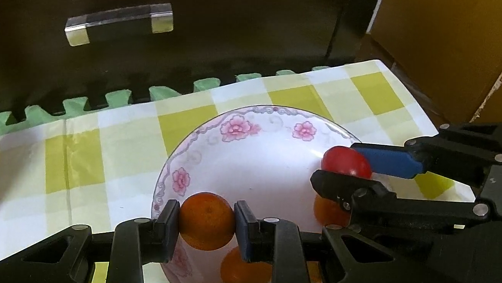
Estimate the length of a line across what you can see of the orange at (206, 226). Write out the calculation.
True size ~ 3.0 cm
Edges: (206, 192), (206, 250)
Size in pixels = 250 - 192 = 58 px
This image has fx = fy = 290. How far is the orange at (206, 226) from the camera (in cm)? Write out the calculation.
Distance from the camera = focal length * true size / size in pixels = 290 * 3.0 / 58 = 15.0 cm
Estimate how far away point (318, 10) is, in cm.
26.0
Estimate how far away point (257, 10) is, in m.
0.249
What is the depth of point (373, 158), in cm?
16.0
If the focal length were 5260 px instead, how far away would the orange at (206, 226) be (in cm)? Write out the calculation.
Distance from the camera = focal length * true size / size in pixels = 5260 * 3.0 / 58 = 272.1 cm
